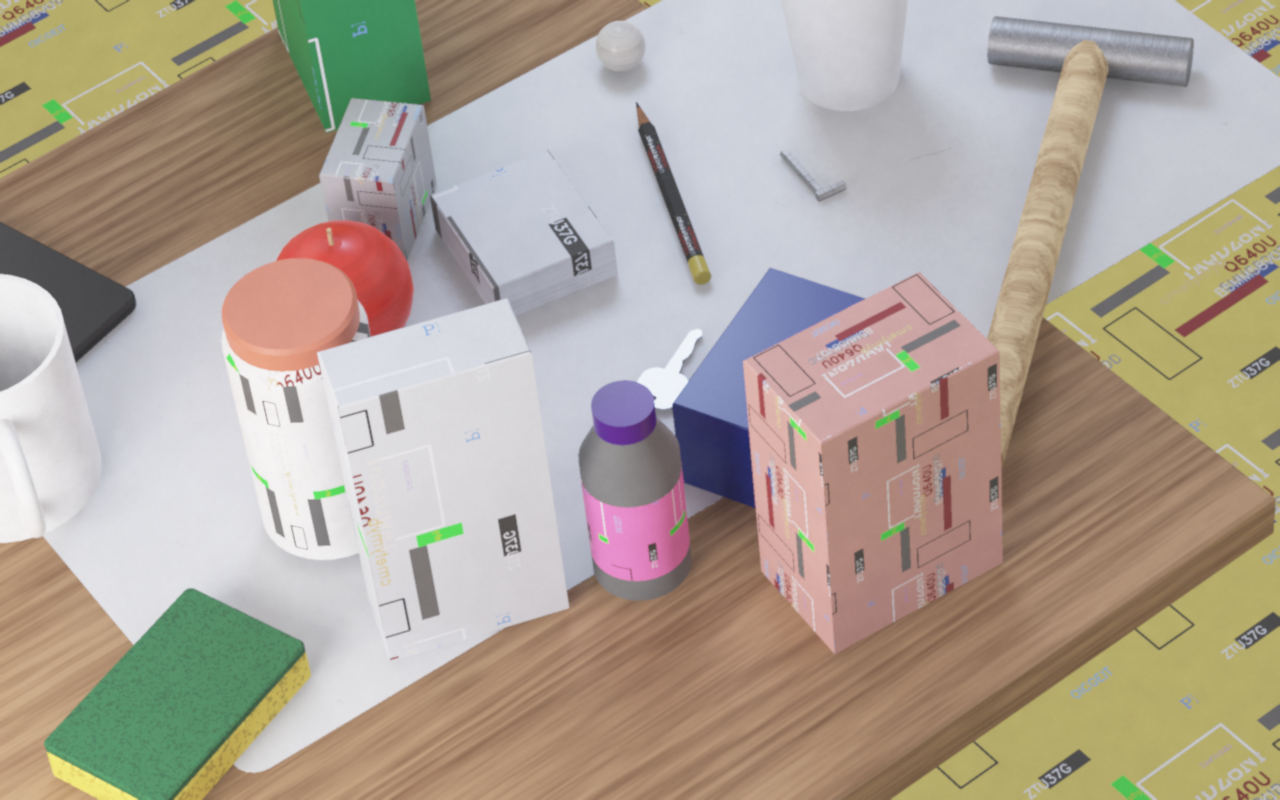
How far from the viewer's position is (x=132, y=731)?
171.5cm

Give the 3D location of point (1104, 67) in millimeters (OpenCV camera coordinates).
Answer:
(254, -182, 1988)

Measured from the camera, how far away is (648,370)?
6.166 ft

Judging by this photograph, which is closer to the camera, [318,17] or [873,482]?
[873,482]

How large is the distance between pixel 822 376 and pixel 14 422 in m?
0.408

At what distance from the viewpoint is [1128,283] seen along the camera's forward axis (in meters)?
3.188

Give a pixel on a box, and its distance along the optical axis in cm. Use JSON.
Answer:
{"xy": [447, 477], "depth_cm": 168.6}

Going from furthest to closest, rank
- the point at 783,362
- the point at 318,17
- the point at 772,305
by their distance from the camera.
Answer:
the point at 318,17
the point at 772,305
the point at 783,362

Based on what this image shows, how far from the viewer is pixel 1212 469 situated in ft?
5.928

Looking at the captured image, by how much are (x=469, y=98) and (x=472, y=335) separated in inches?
16.11

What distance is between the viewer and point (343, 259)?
6.107 ft

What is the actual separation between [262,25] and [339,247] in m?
1.694

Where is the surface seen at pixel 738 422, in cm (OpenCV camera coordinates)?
(4.8, 1.1, 177.4)

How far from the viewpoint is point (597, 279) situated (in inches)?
75.92

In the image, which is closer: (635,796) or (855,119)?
(635,796)

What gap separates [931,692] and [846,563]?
0.254 feet

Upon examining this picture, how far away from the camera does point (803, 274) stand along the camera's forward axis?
6.311 feet

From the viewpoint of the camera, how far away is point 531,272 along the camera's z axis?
1.903 meters
